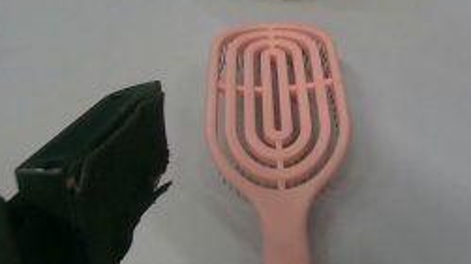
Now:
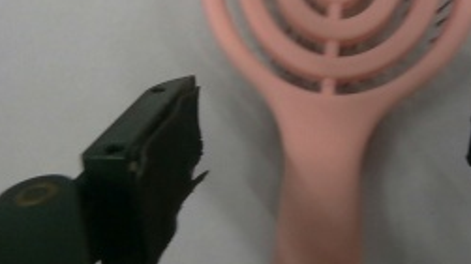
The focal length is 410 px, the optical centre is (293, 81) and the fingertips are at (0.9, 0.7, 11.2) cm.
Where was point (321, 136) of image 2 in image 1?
[280, 215]
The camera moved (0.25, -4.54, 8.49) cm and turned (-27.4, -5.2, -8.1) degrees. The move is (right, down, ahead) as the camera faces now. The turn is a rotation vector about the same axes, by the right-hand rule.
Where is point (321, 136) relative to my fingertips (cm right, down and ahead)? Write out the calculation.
Match in image 1: (280, 215)
Lens distortion: small
Corrected for the turn = (280, 215) rotated by (27.4, 5.2, 8.1) degrees = (313, 14)
Shift in y = 14 - 136 = -122 px
Pixels from centre = 14 - 81 = -67 px
Depth = (focal length · move down - pixels from centre · move ahead) / shift = (410 · (-4.54) - (-67) · 8.49) / (-122) = (-1861.4 - (-568.83)) / (-122) = -1292.57 / (-122) = 10.6 cm
Right of the camera = (x - centre x) · depth / focal length = (321 - 293) · 10.6 / 410 = 0.7 cm
Down from the camera = (y - centre y) · depth / focal length = (136 - 81) · 10.6 / 410 = 1.4 cm
From the fingertips = (right, down, depth) - fingertips = (0.7, 1.4, 10.6) - (0.9, 0.7, 11.2) = (-0.2, 0.7, -0.6) cm
Between the fingers? yes
